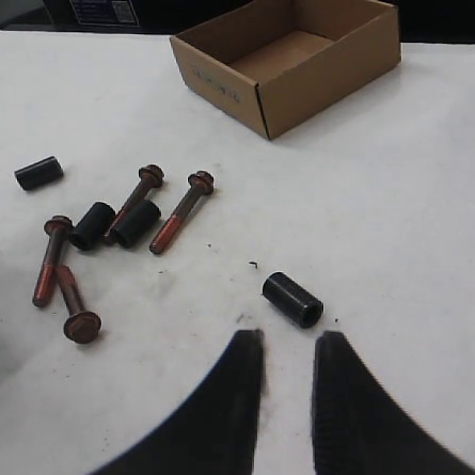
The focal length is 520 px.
Operator: open gripper how much for the lone sleeve?
Robot: Something like 1.8 cm.
Operator: Let me know the length of the lone sleeve.
Robot: close to 3.8 cm
Operator: Camera distance of the lone sleeve?
Robot: 28.3 cm.
